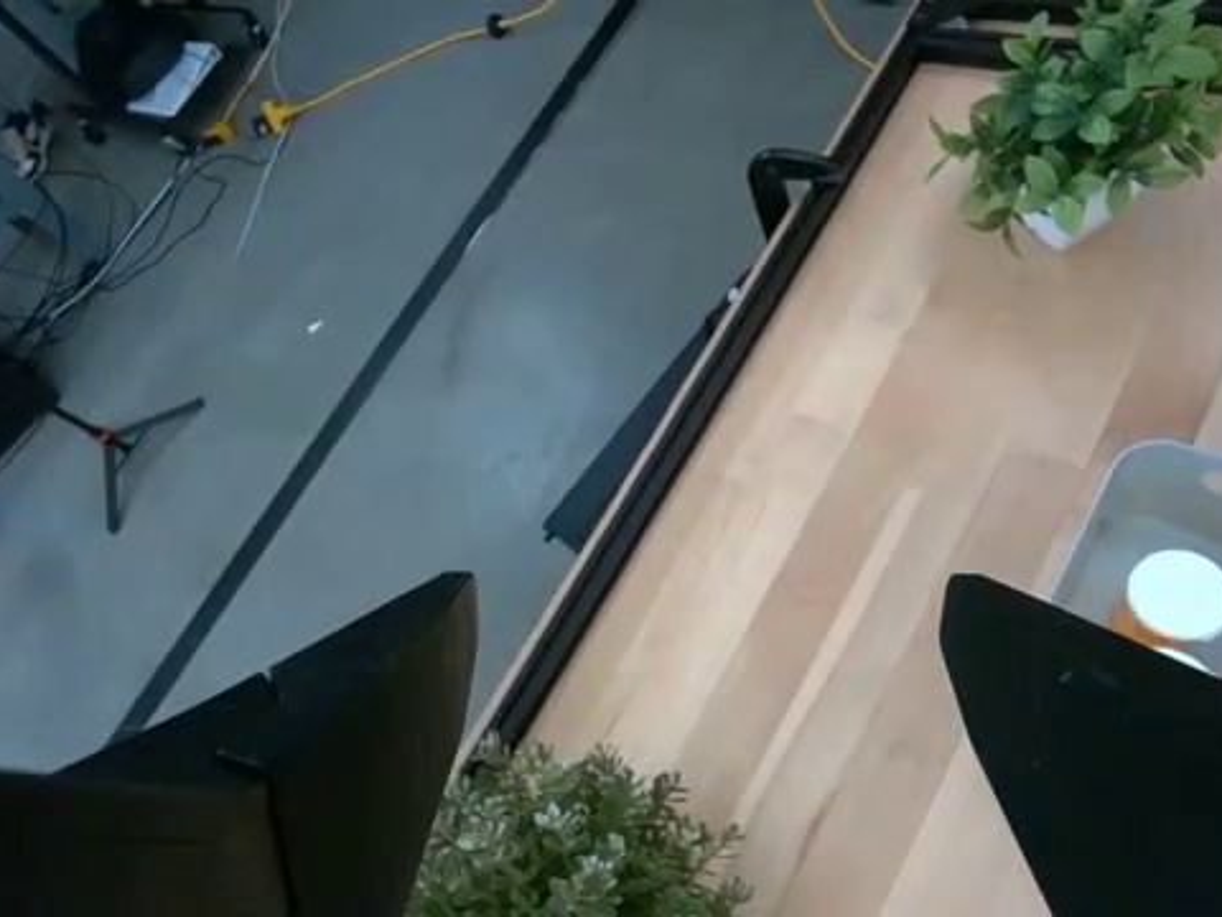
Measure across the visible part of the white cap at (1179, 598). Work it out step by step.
True span ≈ 4.6 cm
Endpoints: (1179, 551), (1179, 640)
Span in pixels = 640 − 551 = 89 px
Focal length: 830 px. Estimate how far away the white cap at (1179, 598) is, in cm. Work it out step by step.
Depth = focal length × true span ÷ span in pixels = 830 × 4.6 ÷ 89 = 42.9 cm
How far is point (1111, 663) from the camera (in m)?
0.076
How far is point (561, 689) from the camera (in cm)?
56.3
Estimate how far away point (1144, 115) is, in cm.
46.4
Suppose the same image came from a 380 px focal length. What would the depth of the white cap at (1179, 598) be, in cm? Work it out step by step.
Depth = focal length × true span ÷ span in pixels = 380 × 4.6 ÷ 89 = 19.6 cm
